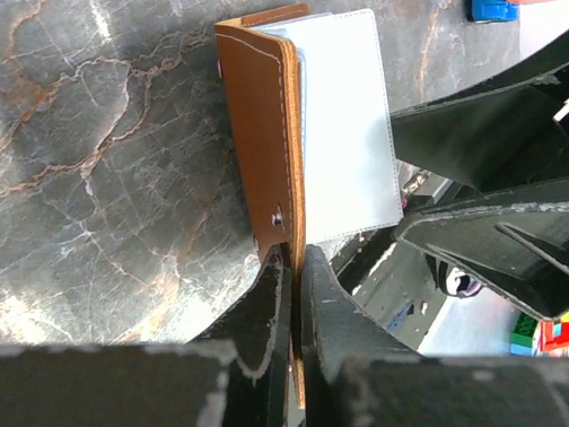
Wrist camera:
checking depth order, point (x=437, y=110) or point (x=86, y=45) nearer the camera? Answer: The nearer one is point (x=86, y=45).
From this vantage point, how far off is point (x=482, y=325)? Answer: Approximately 23.5 inches.
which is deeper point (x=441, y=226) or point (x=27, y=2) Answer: Farther: point (x=441, y=226)
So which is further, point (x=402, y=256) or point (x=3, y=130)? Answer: Point (x=402, y=256) is farther.
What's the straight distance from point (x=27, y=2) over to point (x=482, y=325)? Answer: Straight line: 23.3 inches.
